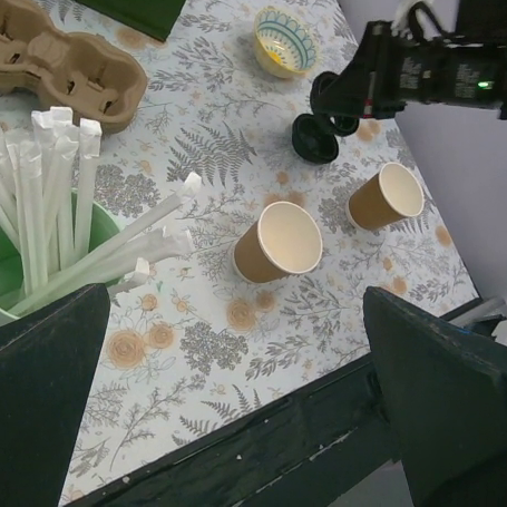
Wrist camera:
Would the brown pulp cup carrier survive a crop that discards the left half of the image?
No.
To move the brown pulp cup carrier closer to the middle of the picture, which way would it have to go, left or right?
Right.
